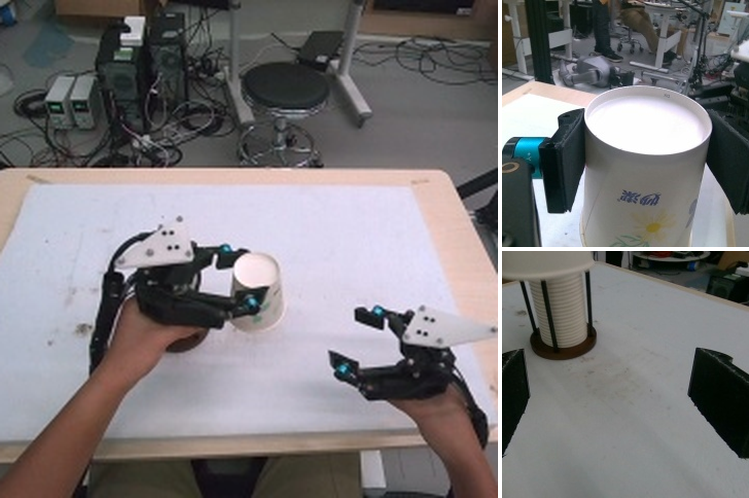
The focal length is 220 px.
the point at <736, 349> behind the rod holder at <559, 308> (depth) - 0.080 m.
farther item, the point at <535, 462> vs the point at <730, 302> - The point at <730, 302>.
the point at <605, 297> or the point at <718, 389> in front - The point at <718, 389>.
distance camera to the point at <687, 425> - 0.248 m.
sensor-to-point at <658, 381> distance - 0.297 m.
